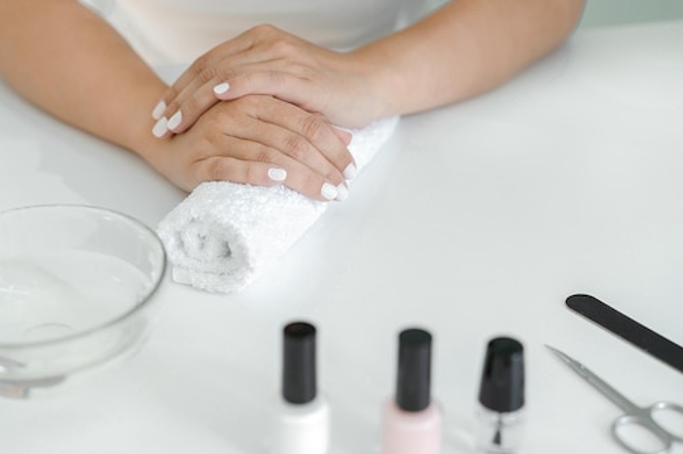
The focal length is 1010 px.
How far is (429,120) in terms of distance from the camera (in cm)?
102

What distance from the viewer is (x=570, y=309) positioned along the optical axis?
0.74 meters

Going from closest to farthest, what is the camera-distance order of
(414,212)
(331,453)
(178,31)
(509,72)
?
(331,453) < (414,212) < (509,72) < (178,31)

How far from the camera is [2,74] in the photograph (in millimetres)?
1067

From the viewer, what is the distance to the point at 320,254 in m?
0.81

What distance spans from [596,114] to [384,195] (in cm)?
27

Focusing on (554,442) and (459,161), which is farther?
(459,161)

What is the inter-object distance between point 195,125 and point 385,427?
1.31ft

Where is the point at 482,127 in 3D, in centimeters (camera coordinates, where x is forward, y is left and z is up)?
(101, -14, 10)

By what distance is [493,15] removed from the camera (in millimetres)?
1054

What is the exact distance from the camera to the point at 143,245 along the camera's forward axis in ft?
2.31

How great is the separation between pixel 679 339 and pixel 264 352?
0.29m

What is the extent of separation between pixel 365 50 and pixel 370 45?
0.6 inches

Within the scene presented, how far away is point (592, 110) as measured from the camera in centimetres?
103

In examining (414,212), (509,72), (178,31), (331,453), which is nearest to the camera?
(331,453)

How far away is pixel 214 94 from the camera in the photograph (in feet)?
2.93

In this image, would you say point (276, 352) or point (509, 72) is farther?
point (509, 72)

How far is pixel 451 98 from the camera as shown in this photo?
3.37 ft

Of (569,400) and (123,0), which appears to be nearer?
(569,400)

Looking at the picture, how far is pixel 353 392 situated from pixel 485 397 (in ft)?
0.32

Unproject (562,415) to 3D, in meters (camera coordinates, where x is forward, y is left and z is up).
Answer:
(0.65, -0.14, -0.12)

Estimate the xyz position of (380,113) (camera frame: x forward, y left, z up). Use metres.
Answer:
(0.96, -0.04, 0.11)

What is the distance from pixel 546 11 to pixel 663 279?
0.41m
